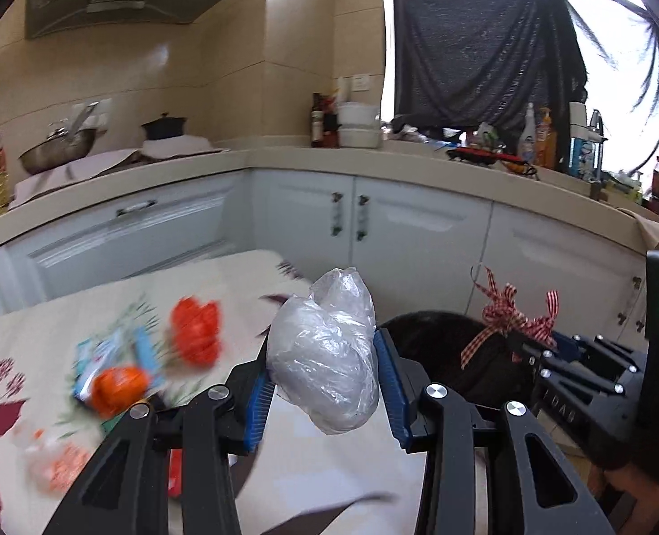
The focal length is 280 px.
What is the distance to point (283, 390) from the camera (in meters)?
0.097

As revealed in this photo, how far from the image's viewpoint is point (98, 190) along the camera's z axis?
0.466 m

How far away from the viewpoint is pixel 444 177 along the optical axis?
1.694 feet

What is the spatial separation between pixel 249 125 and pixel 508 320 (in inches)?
41.93

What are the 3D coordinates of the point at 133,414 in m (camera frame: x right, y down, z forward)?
(-0.059, 0.044, 0.058)

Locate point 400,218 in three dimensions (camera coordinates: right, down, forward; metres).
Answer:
(0.170, -0.117, 0.636)

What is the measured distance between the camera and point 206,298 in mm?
352

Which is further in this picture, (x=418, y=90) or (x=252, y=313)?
(x=418, y=90)

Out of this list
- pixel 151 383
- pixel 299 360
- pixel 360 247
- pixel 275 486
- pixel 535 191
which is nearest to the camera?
pixel 299 360

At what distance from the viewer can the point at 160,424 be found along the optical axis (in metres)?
0.062

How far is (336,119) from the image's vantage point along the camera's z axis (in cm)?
103.6

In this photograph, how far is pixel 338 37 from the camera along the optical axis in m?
1.008

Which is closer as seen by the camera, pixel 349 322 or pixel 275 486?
pixel 349 322

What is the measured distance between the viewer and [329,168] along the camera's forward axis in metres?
0.679

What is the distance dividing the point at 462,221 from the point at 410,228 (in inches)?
5.02

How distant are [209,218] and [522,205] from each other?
83.6 cm

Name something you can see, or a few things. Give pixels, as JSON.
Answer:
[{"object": "wok", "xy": [55, 147]}]

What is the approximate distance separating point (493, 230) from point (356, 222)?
0.343m
